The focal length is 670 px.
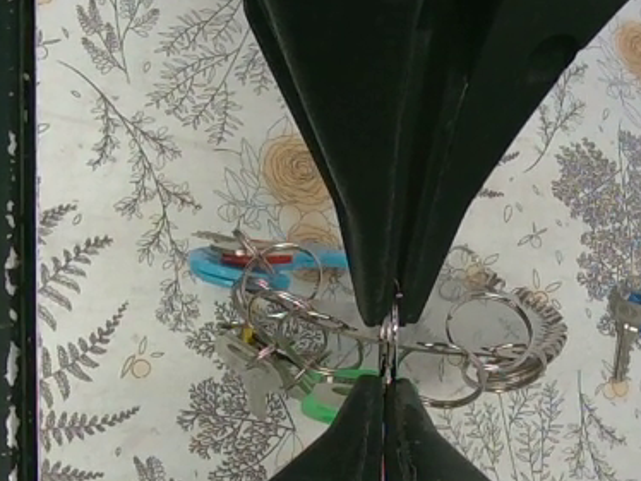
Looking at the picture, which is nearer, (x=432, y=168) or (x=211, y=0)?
(x=432, y=168)

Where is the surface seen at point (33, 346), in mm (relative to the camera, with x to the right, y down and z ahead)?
(-110, 42, 267)

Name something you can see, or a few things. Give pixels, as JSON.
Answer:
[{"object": "green key", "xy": [324, 397]}]

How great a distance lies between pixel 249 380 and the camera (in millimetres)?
281

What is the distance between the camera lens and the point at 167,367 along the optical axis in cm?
27.5

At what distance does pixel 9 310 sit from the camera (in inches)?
10.61

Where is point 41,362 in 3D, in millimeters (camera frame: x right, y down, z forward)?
(-107, 47, 265)

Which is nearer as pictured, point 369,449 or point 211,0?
point 369,449

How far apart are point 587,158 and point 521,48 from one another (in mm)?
299

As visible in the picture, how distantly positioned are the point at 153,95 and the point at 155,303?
96 millimetres

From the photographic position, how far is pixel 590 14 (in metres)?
0.086

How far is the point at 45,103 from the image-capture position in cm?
30.2

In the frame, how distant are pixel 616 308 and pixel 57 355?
0.871ft

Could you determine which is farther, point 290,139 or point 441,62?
point 290,139

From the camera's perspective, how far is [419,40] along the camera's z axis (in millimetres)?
91

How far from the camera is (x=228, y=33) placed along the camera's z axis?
0.335 m

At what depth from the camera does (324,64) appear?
9.1cm

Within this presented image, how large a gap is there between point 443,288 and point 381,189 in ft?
0.690
